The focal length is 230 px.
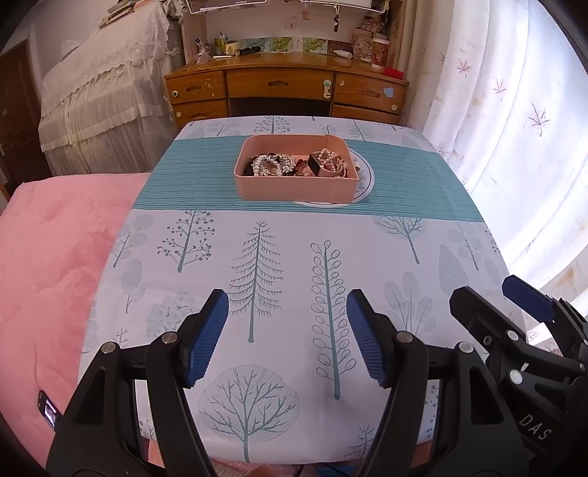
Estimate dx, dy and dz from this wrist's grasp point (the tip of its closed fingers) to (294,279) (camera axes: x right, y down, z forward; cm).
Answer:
(0.8, 2.2, 12.9)

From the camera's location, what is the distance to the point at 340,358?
203mm

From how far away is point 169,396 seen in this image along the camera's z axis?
1.82 inches

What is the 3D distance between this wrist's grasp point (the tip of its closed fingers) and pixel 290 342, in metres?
0.116

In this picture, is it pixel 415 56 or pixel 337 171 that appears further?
pixel 415 56

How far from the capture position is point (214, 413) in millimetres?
162

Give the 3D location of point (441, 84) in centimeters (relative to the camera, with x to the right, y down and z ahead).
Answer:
(52.0, -49.8, 51.2)

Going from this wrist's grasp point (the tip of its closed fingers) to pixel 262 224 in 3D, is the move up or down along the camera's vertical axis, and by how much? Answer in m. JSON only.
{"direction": "up", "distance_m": 0.044}

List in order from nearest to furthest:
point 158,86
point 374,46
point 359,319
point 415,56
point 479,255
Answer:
point 359,319, point 479,255, point 415,56, point 374,46, point 158,86

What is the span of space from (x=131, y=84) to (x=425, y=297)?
1343mm

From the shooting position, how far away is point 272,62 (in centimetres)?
79.9

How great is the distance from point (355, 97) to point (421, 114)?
311 millimetres

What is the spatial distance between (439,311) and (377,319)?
0.713ft

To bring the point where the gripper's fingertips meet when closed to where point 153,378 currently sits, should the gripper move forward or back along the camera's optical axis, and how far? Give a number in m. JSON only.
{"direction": "back", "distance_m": 0.079}

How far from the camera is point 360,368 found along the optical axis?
195 millimetres

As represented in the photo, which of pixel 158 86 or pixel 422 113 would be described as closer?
pixel 422 113

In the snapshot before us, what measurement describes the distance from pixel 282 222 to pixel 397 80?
0.935m

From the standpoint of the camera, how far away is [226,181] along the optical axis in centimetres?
36.8

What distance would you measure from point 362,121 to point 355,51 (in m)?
0.907

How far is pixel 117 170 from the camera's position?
1.127 metres

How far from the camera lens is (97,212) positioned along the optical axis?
0.491 m

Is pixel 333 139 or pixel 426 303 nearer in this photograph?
pixel 426 303

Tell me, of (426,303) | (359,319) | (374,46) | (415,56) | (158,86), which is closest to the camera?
(359,319)

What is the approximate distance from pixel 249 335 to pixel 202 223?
0.565 ft

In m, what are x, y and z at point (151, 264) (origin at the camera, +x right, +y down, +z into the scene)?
(-0.185, 0.044, 0.265)

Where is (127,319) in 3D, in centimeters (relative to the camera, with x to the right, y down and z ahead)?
(-20.0, 11.0, 21.4)

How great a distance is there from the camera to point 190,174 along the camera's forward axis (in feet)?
1.250
